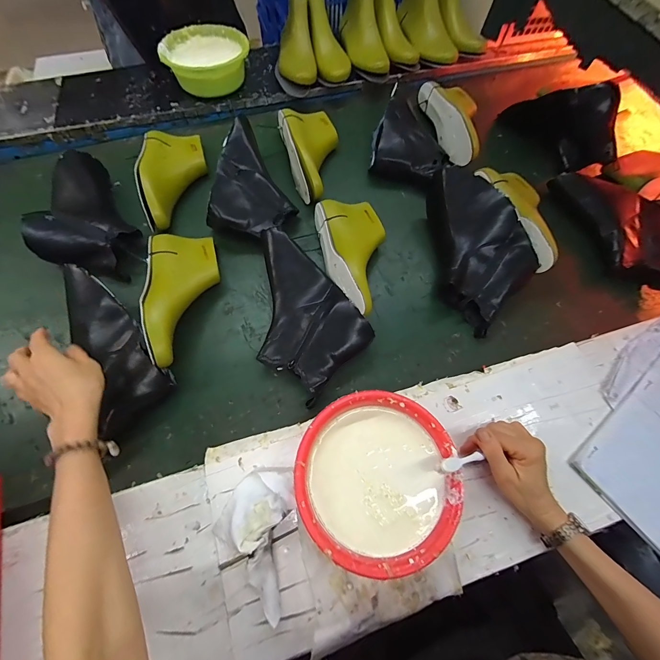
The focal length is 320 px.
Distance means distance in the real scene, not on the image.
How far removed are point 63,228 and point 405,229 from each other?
621mm

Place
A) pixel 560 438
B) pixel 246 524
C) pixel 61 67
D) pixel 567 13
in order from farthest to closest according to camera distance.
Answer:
1. pixel 61 67
2. pixel 567 13
3. pixel 560 438
4. pixel 246 524

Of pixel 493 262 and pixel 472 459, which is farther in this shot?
pixel 493 262

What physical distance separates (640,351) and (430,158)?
511 mm

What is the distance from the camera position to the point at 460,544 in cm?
41.7

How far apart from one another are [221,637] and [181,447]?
0.755ft

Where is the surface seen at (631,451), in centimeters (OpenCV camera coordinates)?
(43.2, 17.4, 46.3)

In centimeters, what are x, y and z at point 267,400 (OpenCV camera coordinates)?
(-9.9, 11.1, 51.1)

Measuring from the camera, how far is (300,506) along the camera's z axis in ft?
1.181

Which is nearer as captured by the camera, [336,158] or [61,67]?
[336,158]

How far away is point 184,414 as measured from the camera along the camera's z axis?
0.498m

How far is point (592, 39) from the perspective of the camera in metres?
0.610

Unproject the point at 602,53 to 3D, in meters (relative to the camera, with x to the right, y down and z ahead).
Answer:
(0.507, -0.514, 0.603)

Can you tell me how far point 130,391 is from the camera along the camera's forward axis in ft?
1.609

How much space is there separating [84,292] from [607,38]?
1.018 meters

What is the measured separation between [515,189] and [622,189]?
19.3 cm

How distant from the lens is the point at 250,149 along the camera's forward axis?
2.004 feet

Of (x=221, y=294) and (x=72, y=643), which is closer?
(x=72, y=643)

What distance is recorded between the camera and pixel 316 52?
0.774 metres

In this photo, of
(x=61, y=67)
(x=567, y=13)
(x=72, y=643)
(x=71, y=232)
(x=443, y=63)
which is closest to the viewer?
(x=72, y=643)

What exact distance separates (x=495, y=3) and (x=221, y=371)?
1.088 meters

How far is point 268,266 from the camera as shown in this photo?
0.563m

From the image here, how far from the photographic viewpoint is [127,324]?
1.696 ft
